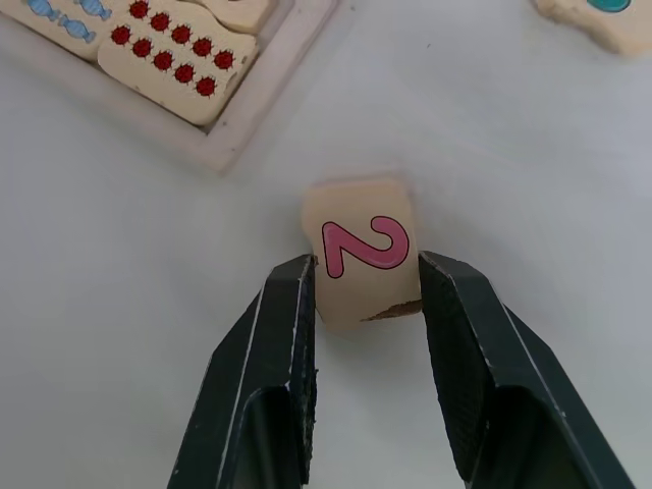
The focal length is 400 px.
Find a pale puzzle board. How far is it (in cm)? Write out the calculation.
Location: (359, 223)
Endpoints: (351, 181), (374, 318)
Size in pixels = sqrt((374 - 351)^2 + (318 - 181)^2) = 139 px
Physical size ≈ 3.6 cm
Distance from the camera = focal length * physical size / size in pixels = 400 * 3.6 / 139 = 10.4 cm
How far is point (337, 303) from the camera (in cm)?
9.7
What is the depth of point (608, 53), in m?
0.114
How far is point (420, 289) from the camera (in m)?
0.096
